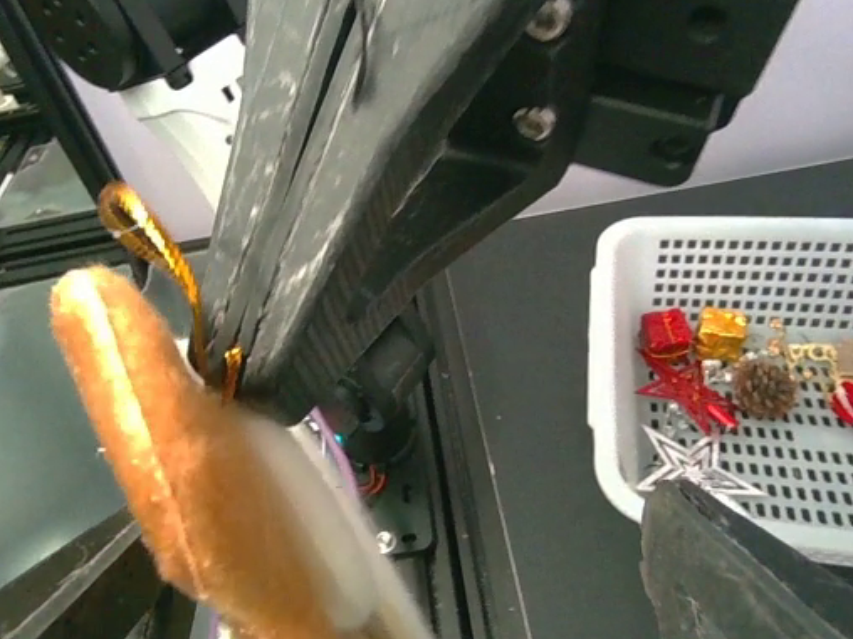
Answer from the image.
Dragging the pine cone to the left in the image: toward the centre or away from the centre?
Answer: toward the centre
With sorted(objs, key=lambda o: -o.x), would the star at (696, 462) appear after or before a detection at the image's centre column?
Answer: before
